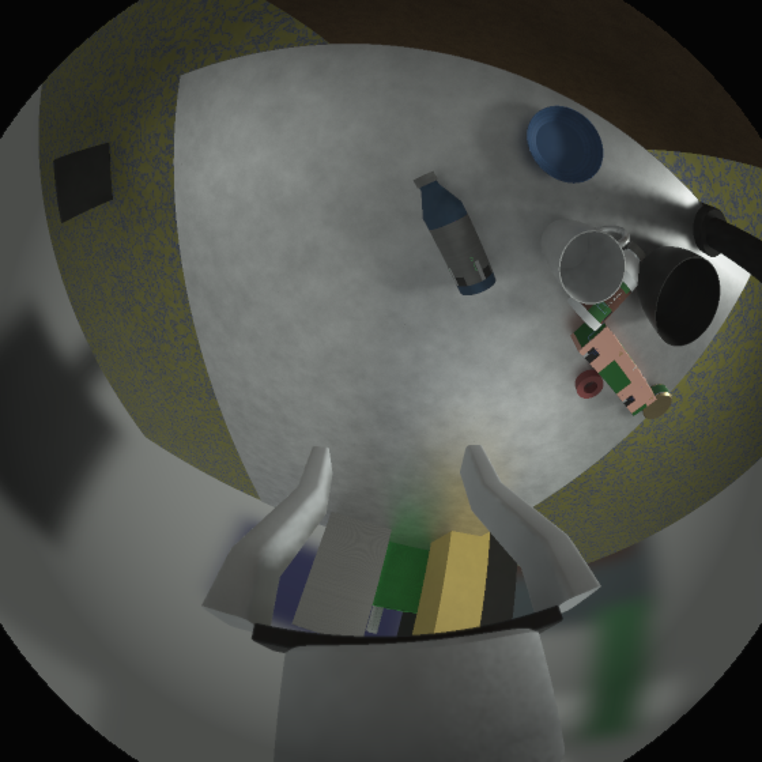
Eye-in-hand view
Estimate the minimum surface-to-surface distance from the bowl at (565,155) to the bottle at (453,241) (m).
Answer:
0.118 metres
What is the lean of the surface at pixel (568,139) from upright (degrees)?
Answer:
90 degrees
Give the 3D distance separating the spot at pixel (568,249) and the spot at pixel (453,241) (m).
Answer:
0.185 metres
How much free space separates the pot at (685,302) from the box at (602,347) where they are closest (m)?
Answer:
0.067 metres
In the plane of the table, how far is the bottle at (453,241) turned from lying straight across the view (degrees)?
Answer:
59 degrees
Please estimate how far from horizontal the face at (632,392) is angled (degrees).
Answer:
0 degrees
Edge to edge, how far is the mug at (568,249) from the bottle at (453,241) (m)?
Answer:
0.080 metres
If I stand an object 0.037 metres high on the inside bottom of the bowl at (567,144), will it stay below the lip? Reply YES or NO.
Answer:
NO
